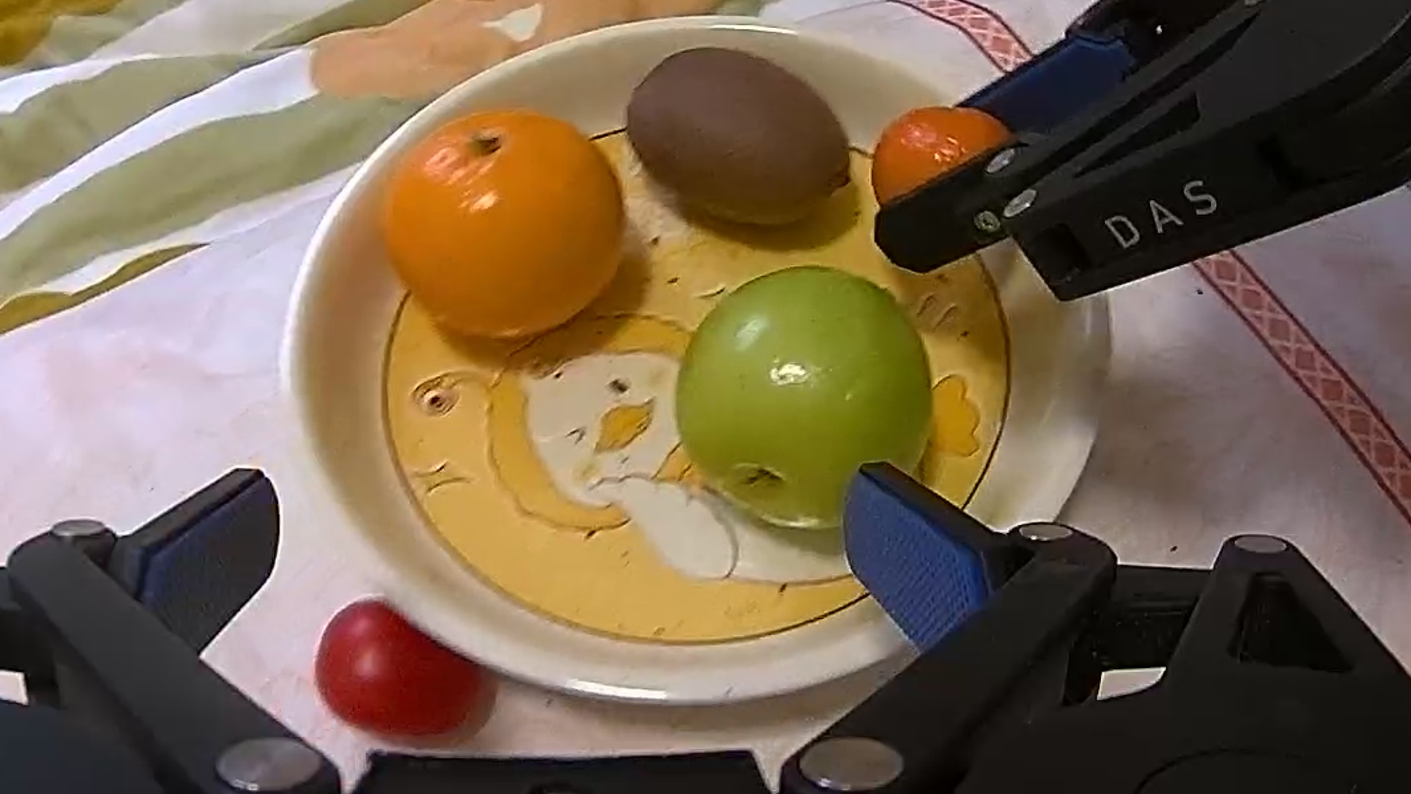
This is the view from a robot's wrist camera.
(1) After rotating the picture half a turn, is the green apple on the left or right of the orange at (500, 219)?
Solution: Left
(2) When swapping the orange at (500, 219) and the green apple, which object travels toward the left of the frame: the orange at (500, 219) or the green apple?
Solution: The green apple
